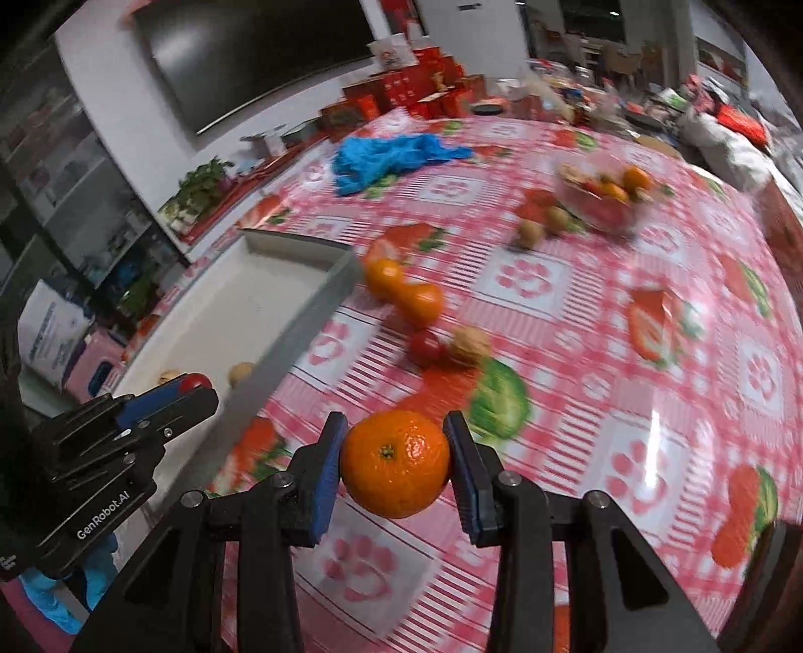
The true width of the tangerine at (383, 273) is 31 mm.
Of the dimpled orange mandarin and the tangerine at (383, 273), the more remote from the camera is the tangerine.
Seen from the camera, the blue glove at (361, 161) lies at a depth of 419 mm.
